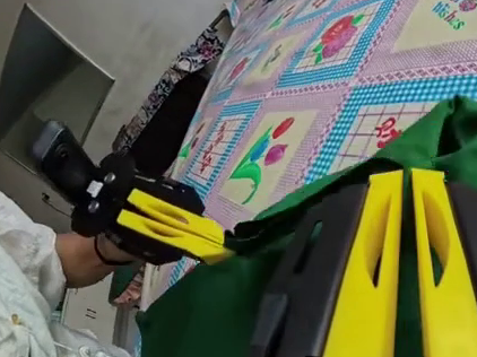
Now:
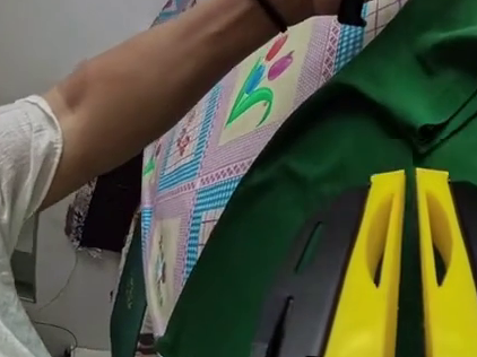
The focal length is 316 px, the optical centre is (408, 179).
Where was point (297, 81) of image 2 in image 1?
[276, 183]
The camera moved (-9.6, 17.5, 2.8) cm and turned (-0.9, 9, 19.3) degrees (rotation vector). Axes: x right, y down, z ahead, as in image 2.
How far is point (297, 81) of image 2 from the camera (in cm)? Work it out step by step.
In image 1: (276, 183)
Lens distortion: too large to triangulate
Depth by eye ≈ 33.1 cm
